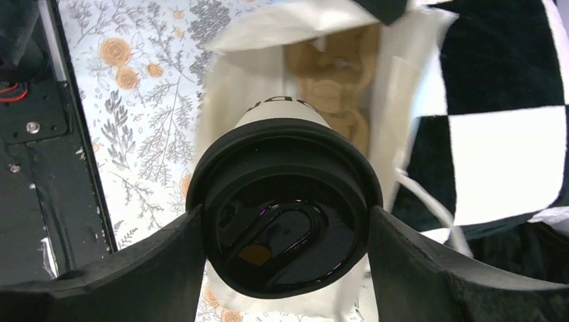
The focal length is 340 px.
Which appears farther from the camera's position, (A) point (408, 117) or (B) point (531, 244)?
(B) point (531, 244)

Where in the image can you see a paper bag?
[228,74]

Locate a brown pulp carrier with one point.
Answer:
(334, 82)

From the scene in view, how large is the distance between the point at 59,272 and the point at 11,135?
17.7 cm

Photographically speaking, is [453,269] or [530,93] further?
[530,93]

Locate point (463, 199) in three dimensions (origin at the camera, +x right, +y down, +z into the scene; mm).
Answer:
(231, 50, 424)

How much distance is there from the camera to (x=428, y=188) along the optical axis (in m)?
0.429

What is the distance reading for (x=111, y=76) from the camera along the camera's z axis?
460 millimetres

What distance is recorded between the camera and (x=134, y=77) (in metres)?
0.468

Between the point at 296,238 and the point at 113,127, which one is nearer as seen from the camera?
the point at 296,238

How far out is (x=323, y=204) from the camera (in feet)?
0.447

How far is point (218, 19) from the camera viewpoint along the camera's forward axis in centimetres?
51.6

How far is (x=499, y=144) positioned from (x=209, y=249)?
1.368 ft

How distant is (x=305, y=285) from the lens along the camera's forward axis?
0.152m

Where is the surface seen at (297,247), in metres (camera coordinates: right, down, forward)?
(0.006, 0.038, 0.144)

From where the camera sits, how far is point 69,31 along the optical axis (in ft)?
1.489

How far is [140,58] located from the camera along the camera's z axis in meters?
0.475

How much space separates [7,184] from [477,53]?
1.957 feet

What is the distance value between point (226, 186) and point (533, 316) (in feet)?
0.328

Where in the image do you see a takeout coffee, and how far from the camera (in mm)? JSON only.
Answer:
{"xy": [286, 205], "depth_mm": 135}
